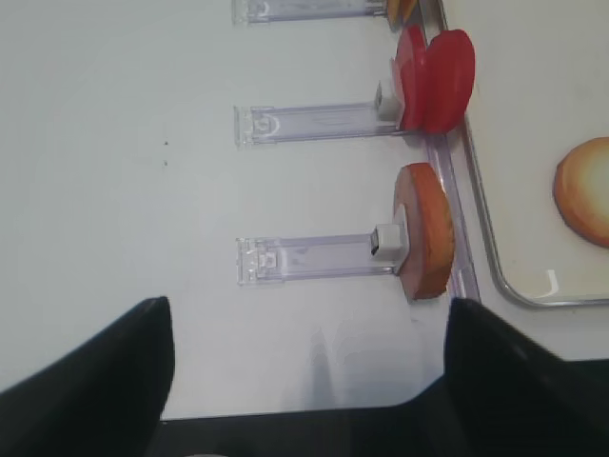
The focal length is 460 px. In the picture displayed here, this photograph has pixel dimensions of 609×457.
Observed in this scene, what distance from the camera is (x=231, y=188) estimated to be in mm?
401

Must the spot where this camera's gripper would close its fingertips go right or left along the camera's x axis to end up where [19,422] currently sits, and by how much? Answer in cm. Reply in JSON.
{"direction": "left", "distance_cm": 4.1}

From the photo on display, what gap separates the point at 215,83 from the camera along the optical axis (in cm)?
44.2

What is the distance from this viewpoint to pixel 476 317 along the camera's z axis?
0.336 ft

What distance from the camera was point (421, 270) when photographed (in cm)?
29.8

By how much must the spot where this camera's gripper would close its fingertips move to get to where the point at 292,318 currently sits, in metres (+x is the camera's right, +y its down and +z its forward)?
(-0.011, 0.058, 0.238)

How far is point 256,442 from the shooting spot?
327mm

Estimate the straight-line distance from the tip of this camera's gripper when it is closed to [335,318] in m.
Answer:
0.245

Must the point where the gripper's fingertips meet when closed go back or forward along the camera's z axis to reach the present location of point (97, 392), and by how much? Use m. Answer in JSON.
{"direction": "back", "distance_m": 0.040}

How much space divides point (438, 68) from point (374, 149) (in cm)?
8.7

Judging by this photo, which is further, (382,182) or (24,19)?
(24,19)

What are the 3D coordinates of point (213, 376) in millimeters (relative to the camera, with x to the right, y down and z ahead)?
(-67, 124, 343)

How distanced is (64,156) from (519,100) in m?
0.413

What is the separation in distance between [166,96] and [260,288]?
0.204 meters

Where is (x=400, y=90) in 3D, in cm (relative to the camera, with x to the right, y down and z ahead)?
(7.7, -9.5, 38.2)

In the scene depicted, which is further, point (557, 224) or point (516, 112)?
point (516, 112)

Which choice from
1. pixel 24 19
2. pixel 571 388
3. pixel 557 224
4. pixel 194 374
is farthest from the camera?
pixel 24 19

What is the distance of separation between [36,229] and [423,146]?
1.105 ft

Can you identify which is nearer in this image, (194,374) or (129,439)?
(129,439)

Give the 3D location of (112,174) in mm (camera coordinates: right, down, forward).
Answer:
(-167, -28, 406)

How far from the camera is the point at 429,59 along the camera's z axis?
367 mm

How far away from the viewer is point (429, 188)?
11.50 inches

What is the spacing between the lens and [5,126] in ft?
1.396

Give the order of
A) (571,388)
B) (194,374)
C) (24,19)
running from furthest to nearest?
1. (24,19)
2. (194,374)
3. (571,388)

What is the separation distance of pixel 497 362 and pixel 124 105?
41.8cm

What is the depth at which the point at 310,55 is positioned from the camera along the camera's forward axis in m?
0.454

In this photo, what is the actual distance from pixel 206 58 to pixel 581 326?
39.6 centimetres
